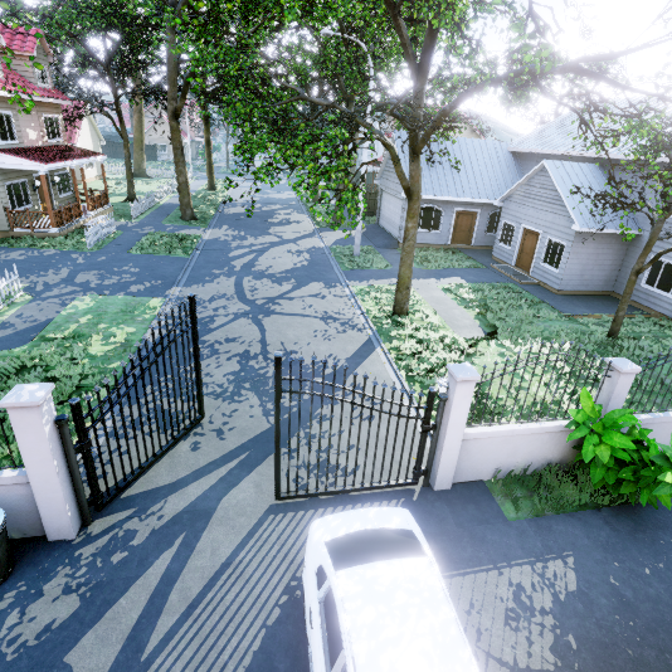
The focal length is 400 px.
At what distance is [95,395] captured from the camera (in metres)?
9.71

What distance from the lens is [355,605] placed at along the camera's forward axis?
14.3ft

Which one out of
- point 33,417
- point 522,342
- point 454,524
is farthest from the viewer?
point 522,342

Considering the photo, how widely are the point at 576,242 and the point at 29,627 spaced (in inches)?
779

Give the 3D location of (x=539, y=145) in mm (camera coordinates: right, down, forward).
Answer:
(12029, -11281, 22484)

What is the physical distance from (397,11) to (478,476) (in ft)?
37.5

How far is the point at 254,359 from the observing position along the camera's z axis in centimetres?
1163

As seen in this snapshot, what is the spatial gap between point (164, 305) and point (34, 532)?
9.12m

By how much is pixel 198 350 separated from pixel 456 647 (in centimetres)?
647

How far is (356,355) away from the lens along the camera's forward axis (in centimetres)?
1218

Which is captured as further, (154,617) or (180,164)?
(180,164)

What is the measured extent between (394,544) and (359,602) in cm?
118

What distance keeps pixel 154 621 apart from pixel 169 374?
6.14 metres

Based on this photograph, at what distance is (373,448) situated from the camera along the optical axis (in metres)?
8.61

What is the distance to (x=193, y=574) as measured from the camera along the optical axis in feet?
20.1

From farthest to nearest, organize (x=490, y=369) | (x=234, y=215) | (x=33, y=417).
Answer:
(x=234, y=215) > (x=490, y=369) > (x=33, y=417)

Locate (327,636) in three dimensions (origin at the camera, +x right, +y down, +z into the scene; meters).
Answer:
(-0.07, 3.50, 4.90)

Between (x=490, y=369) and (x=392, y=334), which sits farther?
(x=392, y=334)

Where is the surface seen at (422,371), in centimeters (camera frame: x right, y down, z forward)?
(250, 100, 1143)

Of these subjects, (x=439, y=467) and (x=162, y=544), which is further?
(x=439, y=467)

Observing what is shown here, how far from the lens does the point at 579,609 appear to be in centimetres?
580

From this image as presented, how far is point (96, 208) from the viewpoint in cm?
2484

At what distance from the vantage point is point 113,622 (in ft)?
18.2
